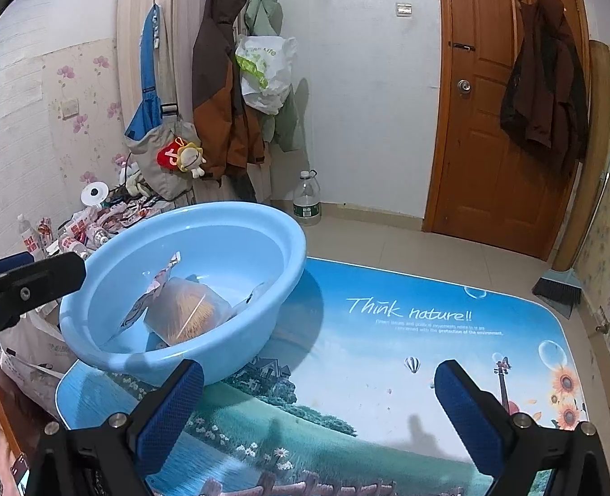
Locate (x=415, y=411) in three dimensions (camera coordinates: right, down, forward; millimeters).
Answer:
(98, 143, 199)

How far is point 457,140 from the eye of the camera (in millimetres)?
1254

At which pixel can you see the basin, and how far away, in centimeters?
[246,241], 37.0 centimeters

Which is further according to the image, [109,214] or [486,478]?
[109,214]

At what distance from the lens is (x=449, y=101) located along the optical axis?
1.158 m

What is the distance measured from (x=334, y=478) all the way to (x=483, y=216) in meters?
1.661

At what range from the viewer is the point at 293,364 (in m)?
0.254

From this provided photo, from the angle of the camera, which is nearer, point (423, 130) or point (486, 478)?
point (486, 478)

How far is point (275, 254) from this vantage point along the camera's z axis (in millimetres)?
318

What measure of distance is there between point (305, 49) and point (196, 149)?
933 mm

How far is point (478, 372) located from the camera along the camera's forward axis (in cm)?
22.4

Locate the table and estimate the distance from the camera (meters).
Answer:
(408,331), 0.282 meters

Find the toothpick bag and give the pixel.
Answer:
(188, 309)

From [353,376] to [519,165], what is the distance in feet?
5.178

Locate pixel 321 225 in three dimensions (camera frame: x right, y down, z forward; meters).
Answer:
(0.101, -0.134, 1.653)

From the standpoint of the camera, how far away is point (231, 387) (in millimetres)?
231

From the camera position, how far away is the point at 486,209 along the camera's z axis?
1361 mm

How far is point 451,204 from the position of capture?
4.751 feet

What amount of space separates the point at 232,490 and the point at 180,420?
13.9 cm

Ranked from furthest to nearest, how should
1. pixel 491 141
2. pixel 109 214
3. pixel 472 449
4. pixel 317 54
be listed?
pixel 317 54, pixel 491 141, pixel 109 214, pixel 472 449
